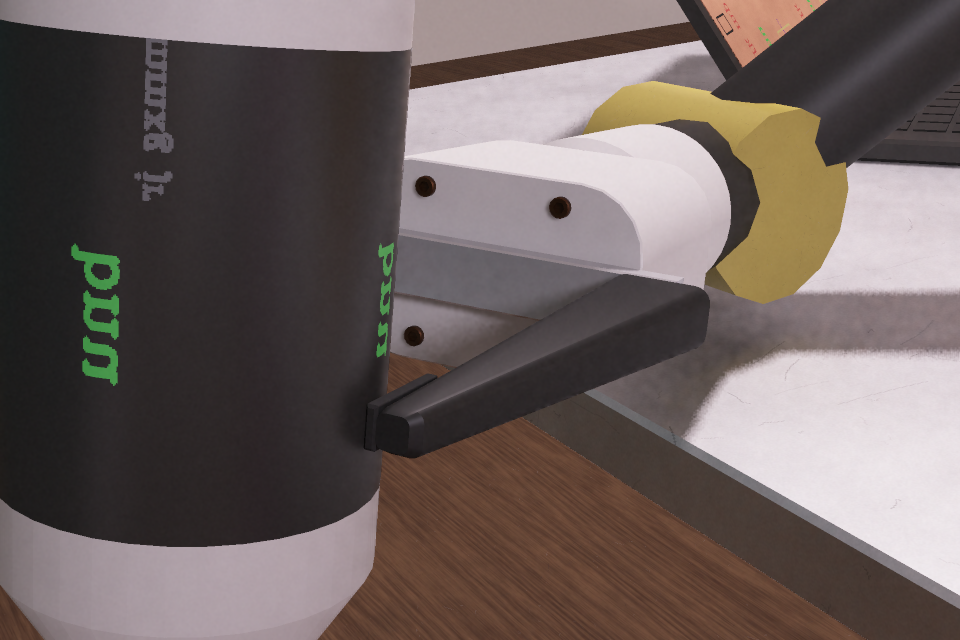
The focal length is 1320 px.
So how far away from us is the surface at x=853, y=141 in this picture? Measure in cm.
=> The depth is 46.1 cm.
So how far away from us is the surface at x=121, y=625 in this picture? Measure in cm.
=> The depth is 18.5 cm.
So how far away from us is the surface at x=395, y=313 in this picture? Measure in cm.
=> The depth is 32.0 cm.
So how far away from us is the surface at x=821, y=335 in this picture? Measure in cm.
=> The depth is 46.3 cm.
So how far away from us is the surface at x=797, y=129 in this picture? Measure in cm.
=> The depth is 44.9 cm.
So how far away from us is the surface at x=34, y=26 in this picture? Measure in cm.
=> The depth is 17.0 cm.
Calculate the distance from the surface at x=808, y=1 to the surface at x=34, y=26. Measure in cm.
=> 75.2 cm
